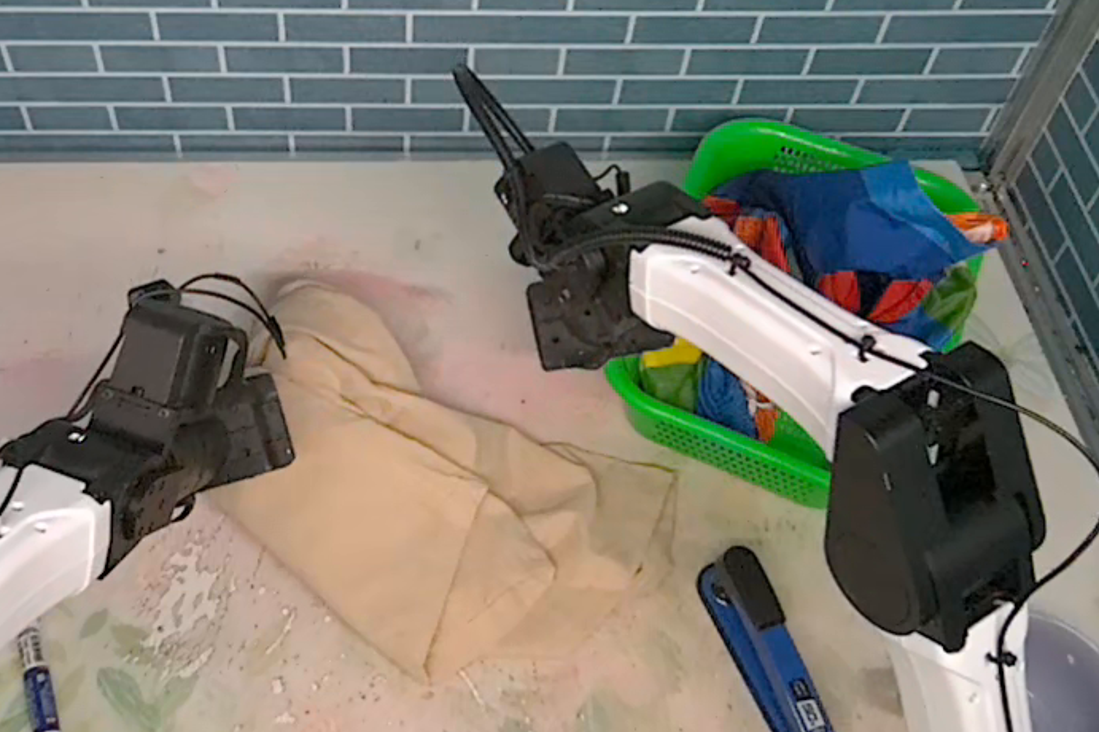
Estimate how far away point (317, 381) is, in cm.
95.5
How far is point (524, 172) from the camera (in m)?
0.809
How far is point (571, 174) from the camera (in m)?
0.814
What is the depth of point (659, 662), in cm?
90.1
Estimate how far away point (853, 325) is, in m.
0.621
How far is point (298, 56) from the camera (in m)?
1.183
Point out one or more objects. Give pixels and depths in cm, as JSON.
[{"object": "blue stapler", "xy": [745, 602], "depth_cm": 88.0}]
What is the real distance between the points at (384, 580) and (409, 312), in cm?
29.1
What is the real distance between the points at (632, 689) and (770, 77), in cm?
63.6
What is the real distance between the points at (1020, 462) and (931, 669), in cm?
11.4
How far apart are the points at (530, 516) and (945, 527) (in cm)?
41.7
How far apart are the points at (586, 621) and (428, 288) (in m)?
0.367
